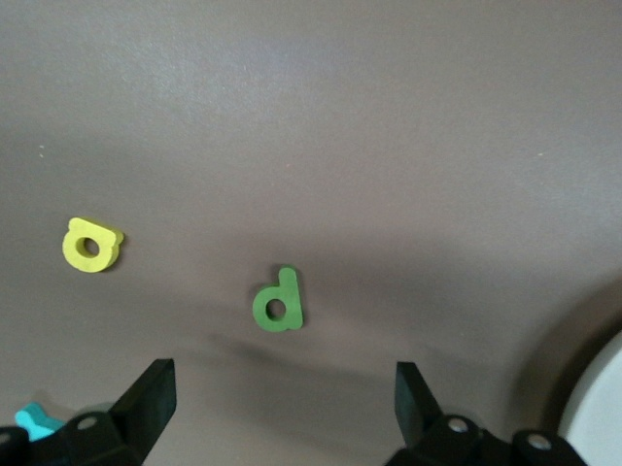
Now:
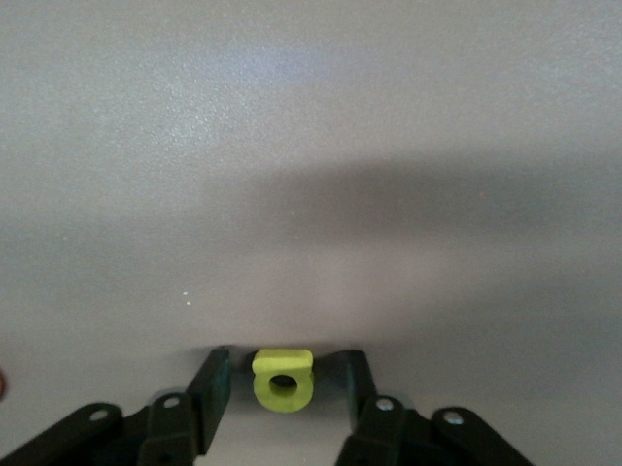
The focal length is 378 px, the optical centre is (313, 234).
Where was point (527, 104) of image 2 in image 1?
[339, 115]
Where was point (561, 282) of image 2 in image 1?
[321, 252]
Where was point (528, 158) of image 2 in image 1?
[327, 153]
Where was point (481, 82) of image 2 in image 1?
[315, 86]
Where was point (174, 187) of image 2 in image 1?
[67, 60]
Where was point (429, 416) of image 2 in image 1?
on the gripper
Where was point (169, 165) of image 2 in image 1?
[70, 42]
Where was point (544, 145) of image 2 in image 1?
[341, 149]
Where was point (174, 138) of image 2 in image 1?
[83, 23]
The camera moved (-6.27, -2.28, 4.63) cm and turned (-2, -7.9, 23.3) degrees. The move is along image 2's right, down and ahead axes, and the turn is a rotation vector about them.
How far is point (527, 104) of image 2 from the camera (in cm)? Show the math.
Same point in image 1: (339, 115)
Lens distortion: small
With the camera's turn undone = (339, 115) rotated by (2, 7.9, -23.3) degrees = (338, 88)
Parallax in x = 338 − 527 = -189 px
Pixels from centre = 338 − 313 = 25 px
Depth = (focal length × move right − pixels from centre × move ahead) ÷ parallax = (378 × (-6.27) − 25 × 4.63) ÷ (-189) = (-2370.06 − 115.75) ÷ (-189) = -2485.81 ÷ (-189) = 13.2 cm
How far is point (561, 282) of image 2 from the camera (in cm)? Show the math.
Same point in image 1: (321, 252)
Lens distortion: small
With the camera's turn undone = (321, 252) rotated by (2, 7.9, -23.3) degrees = (376, 224)
Parallax in x = 376 − 561 = -185 px
Pixels from centre = 376 − 313 = 63 px
Depth = (focal length × move right − pixels from centre × move ahead) ÷ parallax = (378 × (-6.27) − 63 × 4.63) ÷ (-185) = (-2370.06 − 291.69) ÷ (-185) = -2661.75 ÷ (-185) = 14.4 cm
